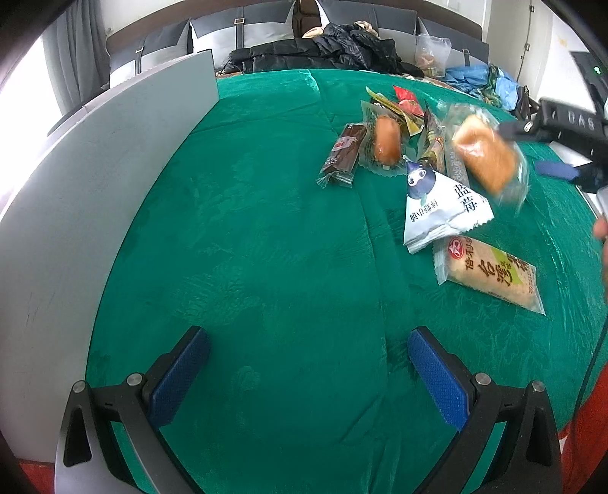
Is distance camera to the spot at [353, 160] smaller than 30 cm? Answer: Yes
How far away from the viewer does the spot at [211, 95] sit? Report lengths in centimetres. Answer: 27.6
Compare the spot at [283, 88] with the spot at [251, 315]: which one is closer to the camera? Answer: spot at [251, 315]
